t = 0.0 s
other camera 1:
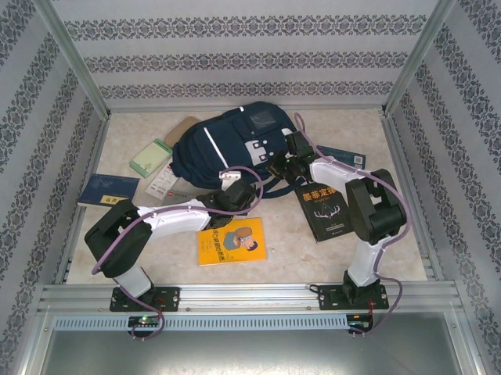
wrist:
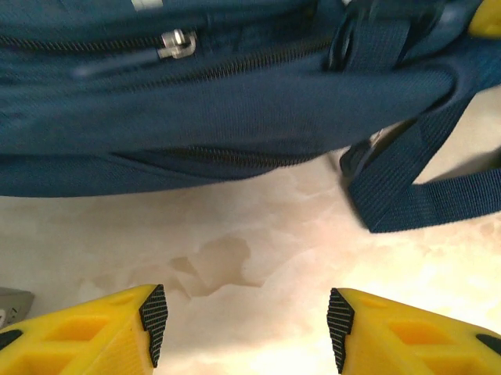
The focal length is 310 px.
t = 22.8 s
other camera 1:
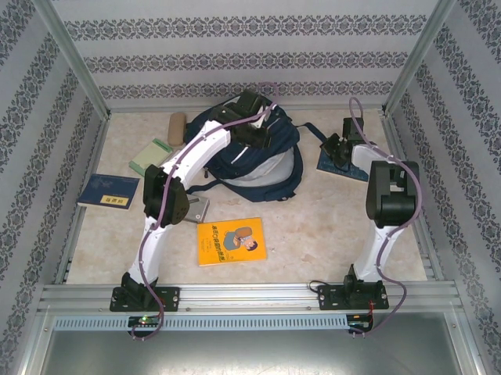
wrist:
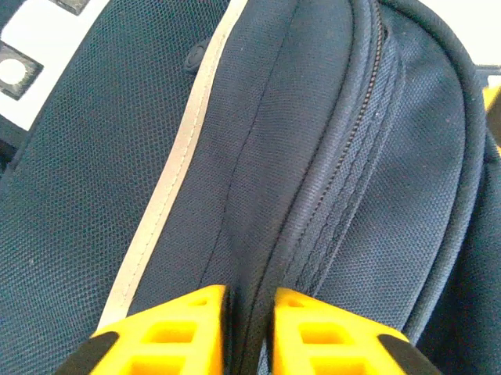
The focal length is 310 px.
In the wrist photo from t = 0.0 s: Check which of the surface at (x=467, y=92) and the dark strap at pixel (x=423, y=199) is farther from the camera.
dark strap at pixel (x=423, y=199)

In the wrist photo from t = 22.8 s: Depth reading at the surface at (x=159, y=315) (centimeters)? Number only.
7.1

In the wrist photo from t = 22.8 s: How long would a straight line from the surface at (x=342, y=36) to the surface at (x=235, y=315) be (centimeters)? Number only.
7.8

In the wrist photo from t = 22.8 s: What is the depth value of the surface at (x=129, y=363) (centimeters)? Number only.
5.6

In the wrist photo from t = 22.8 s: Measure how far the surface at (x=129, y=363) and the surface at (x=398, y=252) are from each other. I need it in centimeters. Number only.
9.0

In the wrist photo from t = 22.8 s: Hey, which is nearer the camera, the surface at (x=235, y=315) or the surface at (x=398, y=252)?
surface at (x=235, y=315)

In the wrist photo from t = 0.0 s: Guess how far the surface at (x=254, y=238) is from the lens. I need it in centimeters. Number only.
15.7

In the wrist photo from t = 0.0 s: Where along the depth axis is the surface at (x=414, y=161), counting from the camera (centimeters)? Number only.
17.4

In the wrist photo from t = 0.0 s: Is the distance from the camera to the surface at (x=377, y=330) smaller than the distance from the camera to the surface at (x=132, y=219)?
Yes

